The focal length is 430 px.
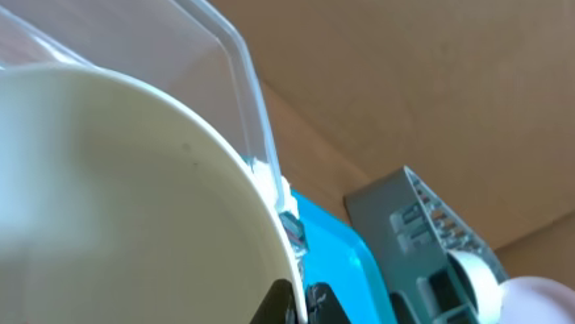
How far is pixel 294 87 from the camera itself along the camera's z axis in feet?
2.213

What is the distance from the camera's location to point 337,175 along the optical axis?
0.694 metres

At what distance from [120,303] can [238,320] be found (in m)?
0.041

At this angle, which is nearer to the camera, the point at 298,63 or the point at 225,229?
the point at 225,229

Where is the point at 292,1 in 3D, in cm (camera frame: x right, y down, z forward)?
(0.8, -21.7, 57.2)

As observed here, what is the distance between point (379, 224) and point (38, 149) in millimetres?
521

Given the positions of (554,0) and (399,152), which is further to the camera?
(399,152)

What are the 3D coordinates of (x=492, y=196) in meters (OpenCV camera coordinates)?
(0.484, 0.082, 0.992)

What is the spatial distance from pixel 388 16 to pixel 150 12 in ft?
1.317

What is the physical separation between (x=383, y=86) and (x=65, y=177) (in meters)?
0.625

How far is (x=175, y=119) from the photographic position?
11.2cm

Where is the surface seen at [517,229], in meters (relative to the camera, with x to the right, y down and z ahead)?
(0.620, 0.182, 1.130)

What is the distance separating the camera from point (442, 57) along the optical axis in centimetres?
67.5

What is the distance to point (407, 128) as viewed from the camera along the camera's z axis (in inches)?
30.77

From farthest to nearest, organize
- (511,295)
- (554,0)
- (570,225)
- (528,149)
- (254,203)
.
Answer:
(570,225), (528,149), (511,295), (554,0), (254,203)

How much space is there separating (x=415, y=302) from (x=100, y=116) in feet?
1.605

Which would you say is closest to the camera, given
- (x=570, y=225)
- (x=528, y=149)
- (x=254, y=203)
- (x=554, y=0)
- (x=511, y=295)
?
(x=254, y=203)

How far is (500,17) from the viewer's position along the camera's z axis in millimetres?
637

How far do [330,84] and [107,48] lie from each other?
1.370 ft

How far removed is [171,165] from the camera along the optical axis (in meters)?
0.125

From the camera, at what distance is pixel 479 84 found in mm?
730

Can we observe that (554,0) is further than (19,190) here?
Yes

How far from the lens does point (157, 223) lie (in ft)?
0.439
